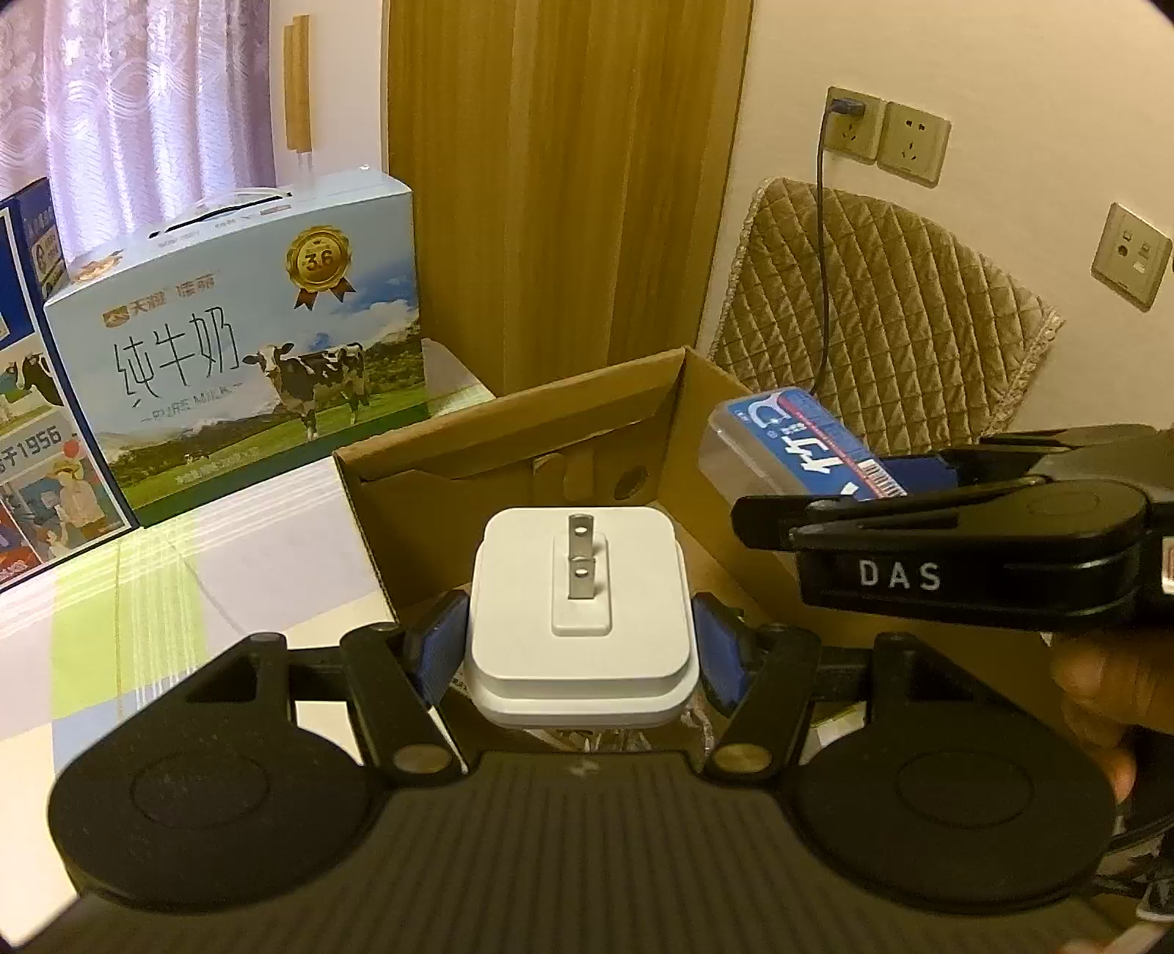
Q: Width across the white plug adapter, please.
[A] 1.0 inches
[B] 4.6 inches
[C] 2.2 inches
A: C
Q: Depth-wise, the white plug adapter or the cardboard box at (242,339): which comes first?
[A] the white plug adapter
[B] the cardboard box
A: A
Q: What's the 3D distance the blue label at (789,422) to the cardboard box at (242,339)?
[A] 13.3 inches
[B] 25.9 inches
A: A
